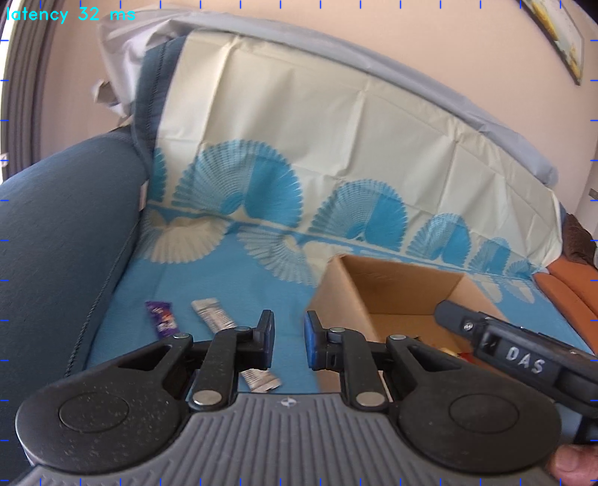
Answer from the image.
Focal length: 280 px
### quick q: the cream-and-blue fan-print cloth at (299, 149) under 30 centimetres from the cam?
No.

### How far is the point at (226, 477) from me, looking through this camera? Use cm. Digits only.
3.6

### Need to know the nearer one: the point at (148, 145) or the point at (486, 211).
point at (148, 145)

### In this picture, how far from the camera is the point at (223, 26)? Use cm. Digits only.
43.0

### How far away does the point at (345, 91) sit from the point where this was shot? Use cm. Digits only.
53.8

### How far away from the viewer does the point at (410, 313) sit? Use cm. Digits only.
46.8

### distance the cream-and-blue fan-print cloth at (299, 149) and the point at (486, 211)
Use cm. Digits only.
66.8

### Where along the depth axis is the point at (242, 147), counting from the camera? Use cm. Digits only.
51.8

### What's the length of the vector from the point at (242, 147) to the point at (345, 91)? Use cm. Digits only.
26.5

